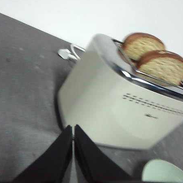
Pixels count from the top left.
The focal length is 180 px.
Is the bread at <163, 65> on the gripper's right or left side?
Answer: right
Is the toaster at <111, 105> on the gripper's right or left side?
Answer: right
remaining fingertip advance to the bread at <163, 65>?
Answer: 201 millimetres
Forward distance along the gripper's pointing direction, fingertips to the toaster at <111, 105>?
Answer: 169 millimetres
